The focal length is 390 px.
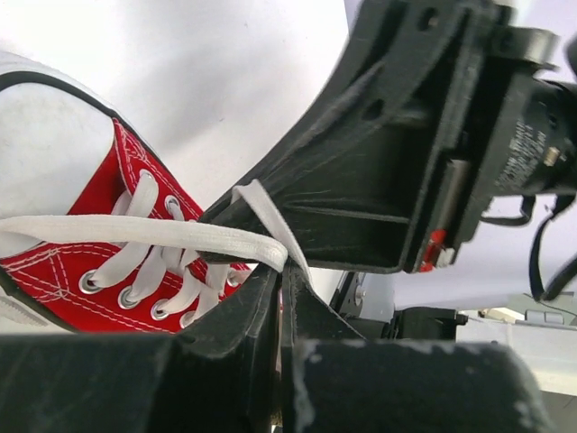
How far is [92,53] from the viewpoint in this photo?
0.188m

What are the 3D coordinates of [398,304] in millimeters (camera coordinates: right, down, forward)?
(238, 191, 841)

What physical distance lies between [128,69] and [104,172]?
3.45 inches

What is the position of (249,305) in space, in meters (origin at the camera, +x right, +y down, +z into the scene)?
(-0.009, 0.022, 0.095)

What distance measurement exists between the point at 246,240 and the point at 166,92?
0.145 meters

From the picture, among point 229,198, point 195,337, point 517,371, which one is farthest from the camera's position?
point 229,198

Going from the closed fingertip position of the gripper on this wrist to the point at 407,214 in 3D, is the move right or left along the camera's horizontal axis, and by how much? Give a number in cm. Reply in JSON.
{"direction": "right", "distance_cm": 4.6}

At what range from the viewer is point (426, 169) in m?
0.138

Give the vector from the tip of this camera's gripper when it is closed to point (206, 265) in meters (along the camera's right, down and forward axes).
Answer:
(-0.035, 0.004, 0.026)

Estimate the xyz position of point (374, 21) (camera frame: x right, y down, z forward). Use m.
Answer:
(0.033, -0.075, 0.149)

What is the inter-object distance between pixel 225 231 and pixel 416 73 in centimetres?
7.9

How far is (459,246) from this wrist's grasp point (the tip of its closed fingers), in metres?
0.070

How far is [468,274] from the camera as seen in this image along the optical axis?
739mm

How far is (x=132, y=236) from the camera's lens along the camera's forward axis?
12.1 centimetres

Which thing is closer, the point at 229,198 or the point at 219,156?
the point at 229,198

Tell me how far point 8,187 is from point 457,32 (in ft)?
0.472

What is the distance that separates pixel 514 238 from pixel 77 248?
68.9 cm

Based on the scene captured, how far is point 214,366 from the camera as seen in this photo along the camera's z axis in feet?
0.141

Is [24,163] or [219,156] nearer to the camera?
[24,163]

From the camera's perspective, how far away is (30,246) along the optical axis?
0.123 meters

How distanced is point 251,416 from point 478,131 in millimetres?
121

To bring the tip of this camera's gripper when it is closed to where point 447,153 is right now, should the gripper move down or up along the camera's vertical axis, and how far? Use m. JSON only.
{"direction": "up", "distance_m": 0.041}

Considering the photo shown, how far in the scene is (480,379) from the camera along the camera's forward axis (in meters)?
0.031

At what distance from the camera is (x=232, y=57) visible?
0.290m

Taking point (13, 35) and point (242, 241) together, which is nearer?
point (242, 241)

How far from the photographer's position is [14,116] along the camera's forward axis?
0.116 meters

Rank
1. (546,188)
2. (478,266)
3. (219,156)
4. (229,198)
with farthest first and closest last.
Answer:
(478,266) > (219,156) > (546,188) > (229,198)
